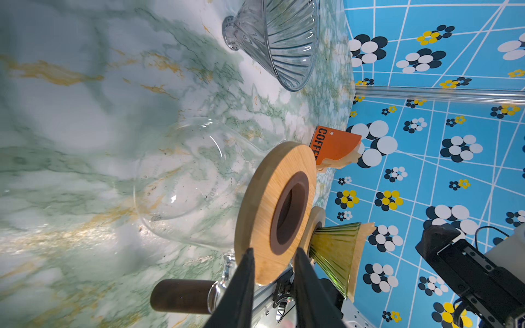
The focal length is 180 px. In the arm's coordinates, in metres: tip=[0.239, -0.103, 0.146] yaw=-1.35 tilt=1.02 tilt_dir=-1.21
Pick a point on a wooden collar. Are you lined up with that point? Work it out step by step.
Wooden collar: at (262, 227)
Going straight down, the gripper lands at: (242, 241)
Offset right in the picture: about 0.012 m
Offset up in the picture: about 0.003 m
Picture right, in the arm's axes = (cos(yaw), sin(yaw)) = (cos(-1.35), sin(-1.35)) = (0.219, -0.976)
Picture up, in the arm's axes = (-sin(yaw), cos(yaw)) = (0.976, 0.219)
Move = offset right * picture right + offset up * picture up = 0.012 * (0.219, -0.976) + 0.003 * (0.976, 0.219) = (0.006, -0.011) m
Target = tip + move = (0.239, -0.103) + (0.006, -0.011) = (0.245, -0.114) m
Length of the move = sqrt(0.006^2 + (-0.011)^2) = 0.013 m
Lined up (within 0.02 m)? 0.013 < 0.02, so yes
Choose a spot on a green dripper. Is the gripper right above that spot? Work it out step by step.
Green dripper: at (332, 250)
Going straight down, the gripper lands at: (242, 241)
Offset right in the picture: about 0.139 m
Offset up in the picture: about -0.116 m
Picture right, in the arm's axes = (cos(yaw), sin(yaw)) = (cos(-1.35), sin(-1.35)) = (0.219, -0.976)
Picture up, in the arm's axes = (-sin(yaw), cos(yaw)) = (0.976, 0.219)
Move = offset right * picture right + offset up * picture up = 0.139 * (0.219, -0.976) + (-0.116) * (0.976, 0.219) = (-0.083, -0.161) m
Target = tip + move = (0.239, -0.103) + (-0.083, -0.161) = (0.156, -0.264) m
Length of the move = sqrt((-0.083)^2 + (-0.161)^2) = 0.181 m
Lined up (within 0.02 m)? 0.181 >= 0.02, so no
